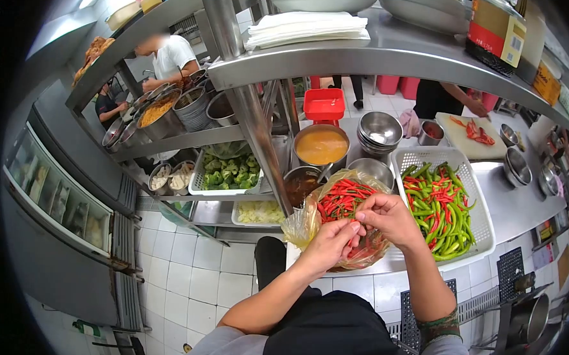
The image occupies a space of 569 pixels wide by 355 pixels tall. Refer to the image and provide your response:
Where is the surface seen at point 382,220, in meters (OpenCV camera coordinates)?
(0.158, 0.069, 0.286)

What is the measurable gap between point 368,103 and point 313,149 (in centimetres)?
183.1

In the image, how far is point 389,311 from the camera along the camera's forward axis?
103.7 cm

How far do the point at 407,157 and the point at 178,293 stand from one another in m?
1.91

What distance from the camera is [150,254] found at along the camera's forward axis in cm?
150.3

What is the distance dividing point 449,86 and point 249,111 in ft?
3.29

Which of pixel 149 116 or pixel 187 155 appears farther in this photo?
pixel 187 155

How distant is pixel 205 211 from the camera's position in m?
1.08

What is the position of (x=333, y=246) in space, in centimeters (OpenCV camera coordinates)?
(7.8, 11.1, 29.6)

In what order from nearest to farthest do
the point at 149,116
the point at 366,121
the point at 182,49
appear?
1. the point at 149,116
2. the point at 366,121
3. the point at 182,49

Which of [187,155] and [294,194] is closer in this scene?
[294,194]

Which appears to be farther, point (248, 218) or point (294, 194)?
point (248, 218)

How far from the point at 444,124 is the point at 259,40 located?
0.97 metres

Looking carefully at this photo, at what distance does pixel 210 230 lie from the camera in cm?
127.4

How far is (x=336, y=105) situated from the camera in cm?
69.9

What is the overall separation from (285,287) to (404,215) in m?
0.24

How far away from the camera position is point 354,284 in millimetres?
1141

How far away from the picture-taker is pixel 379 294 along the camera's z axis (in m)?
1.09

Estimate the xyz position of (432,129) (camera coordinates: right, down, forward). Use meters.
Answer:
(0.642, -0.219, 0.666)

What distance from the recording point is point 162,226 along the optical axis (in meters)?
1.64

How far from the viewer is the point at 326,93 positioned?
69.3 centimetres

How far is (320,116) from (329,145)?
0.11m

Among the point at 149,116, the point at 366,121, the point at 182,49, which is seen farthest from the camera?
the point at 182,49
